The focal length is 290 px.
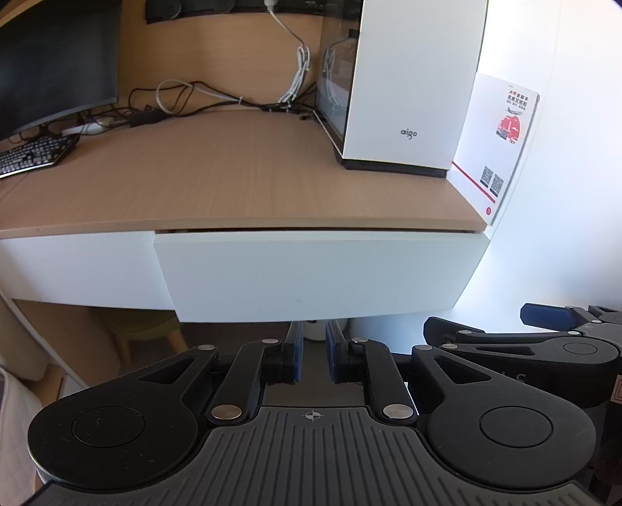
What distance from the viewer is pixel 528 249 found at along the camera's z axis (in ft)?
1.052

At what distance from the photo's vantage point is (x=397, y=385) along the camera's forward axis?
70 mm

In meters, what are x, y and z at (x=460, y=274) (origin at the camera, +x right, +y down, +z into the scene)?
(0.238, 0.031, 0.442)

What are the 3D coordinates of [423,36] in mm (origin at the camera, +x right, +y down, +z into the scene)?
(160, -330, 323)

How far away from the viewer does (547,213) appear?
0.283 m

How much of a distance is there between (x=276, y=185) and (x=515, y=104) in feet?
1.226

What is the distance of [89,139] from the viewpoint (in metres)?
0.560

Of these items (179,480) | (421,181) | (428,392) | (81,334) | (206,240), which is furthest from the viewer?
(81,334)

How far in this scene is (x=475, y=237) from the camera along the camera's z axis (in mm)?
401

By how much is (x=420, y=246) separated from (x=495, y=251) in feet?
0.420

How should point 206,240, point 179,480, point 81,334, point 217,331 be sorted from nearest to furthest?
1. point 179,480
2. point 206,240
3. point 81,334
4. point 217,331

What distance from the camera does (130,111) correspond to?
25.79 inches

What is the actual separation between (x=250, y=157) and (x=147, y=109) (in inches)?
18.23

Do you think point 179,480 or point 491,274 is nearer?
point 179,480

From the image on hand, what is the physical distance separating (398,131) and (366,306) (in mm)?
293

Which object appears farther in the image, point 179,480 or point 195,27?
point 195,27

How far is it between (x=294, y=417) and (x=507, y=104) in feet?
1.499

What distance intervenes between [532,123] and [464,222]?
0.184 meters

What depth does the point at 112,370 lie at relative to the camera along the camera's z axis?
813mm

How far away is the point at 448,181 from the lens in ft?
1.616

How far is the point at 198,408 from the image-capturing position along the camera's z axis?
6.8 cm

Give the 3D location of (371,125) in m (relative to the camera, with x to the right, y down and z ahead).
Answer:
(0.087, -0.208, 0.427)

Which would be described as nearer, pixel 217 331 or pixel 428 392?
pixel 428 392
